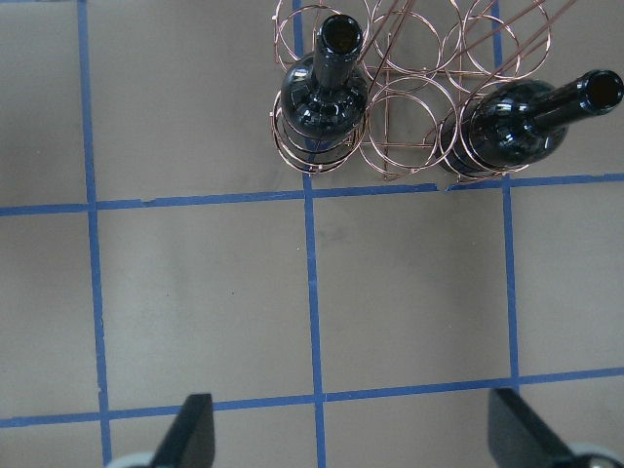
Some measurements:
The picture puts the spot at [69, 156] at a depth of 50.6 centimetres.
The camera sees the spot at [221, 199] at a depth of 51.9 centimetres.
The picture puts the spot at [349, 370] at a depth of 53.0 centimetres.
